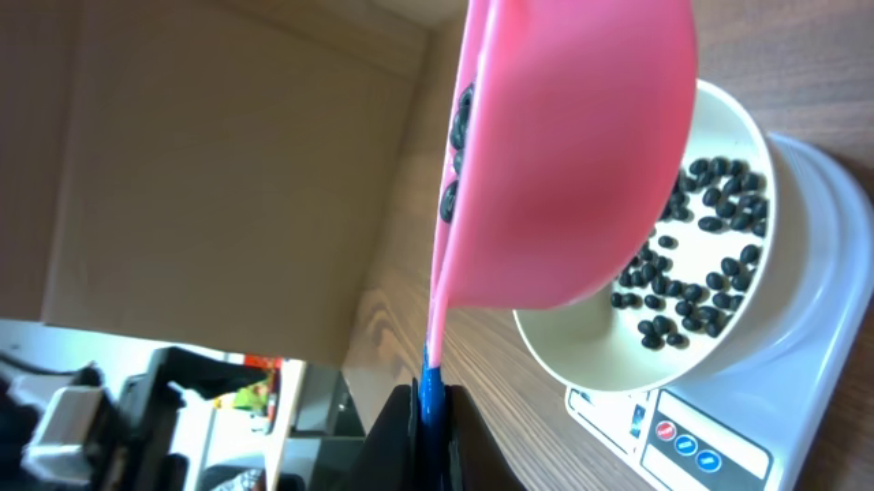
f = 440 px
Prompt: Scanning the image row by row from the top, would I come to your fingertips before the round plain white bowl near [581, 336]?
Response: no

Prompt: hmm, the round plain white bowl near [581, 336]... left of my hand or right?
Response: right

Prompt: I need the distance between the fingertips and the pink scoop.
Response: 0.072 m

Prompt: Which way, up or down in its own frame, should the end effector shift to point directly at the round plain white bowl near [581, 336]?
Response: down

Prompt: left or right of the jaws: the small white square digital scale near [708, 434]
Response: right

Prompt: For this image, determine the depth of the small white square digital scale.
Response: 0.243 m

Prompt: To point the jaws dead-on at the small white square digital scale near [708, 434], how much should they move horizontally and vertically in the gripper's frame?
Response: right by 0.152 m / down by 0.125 m

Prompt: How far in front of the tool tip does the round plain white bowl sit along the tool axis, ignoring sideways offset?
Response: 0.164 m

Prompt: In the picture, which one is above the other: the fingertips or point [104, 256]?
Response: point [104, 256]

